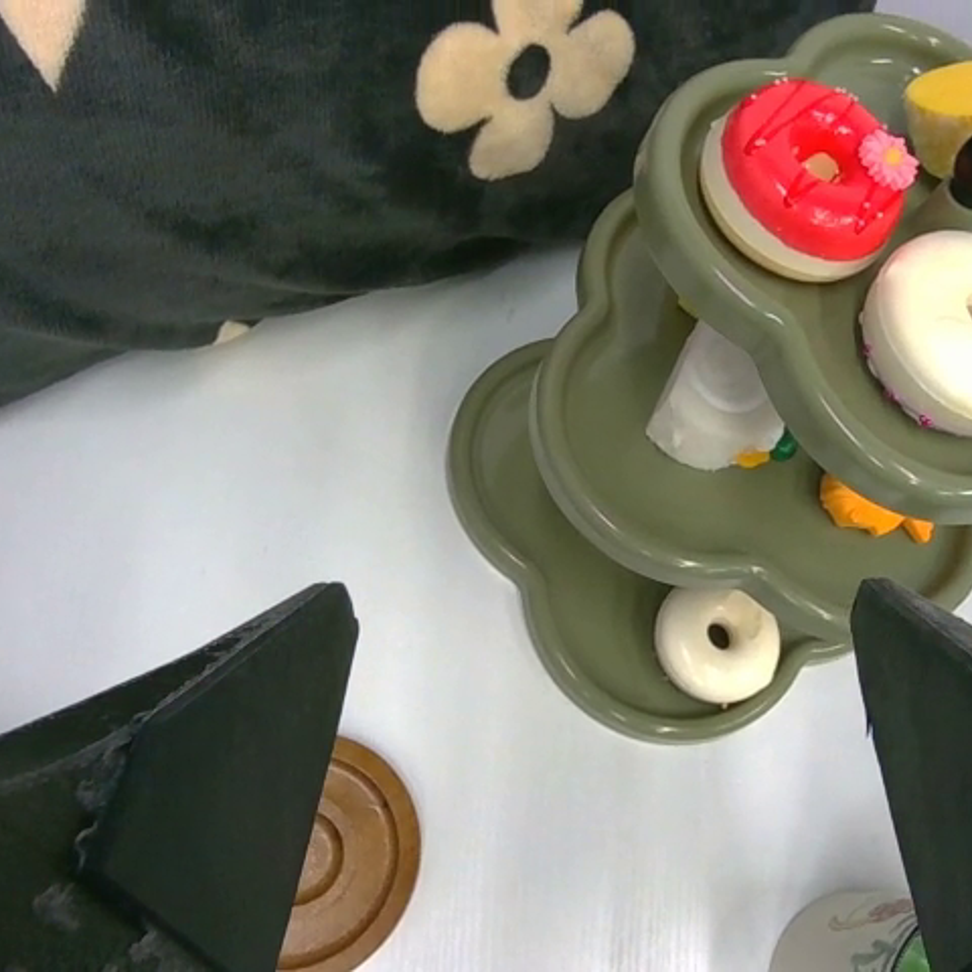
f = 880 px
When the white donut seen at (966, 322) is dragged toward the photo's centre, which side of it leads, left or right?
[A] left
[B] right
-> A
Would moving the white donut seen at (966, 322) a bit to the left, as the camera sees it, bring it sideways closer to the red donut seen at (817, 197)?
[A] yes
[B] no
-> A
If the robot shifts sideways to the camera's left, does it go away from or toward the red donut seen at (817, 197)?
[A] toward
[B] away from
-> B
